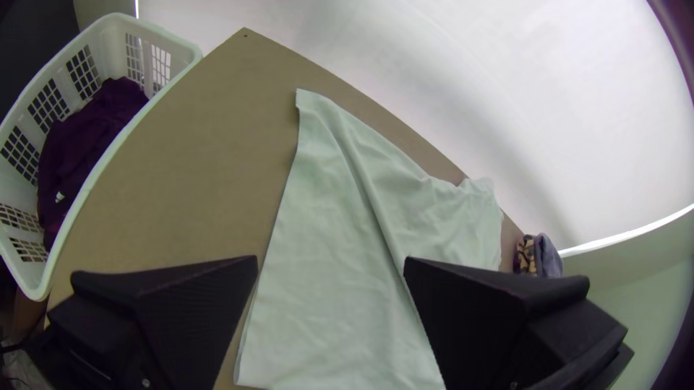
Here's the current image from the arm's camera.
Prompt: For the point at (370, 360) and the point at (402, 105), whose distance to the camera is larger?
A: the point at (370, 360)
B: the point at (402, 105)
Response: B

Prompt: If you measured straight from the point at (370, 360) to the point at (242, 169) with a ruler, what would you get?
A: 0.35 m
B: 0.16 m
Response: A

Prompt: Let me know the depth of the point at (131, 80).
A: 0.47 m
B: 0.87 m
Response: A

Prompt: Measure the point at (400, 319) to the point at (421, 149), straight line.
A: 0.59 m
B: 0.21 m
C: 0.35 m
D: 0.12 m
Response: C

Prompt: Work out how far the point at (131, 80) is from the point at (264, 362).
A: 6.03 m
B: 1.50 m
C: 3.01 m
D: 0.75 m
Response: D

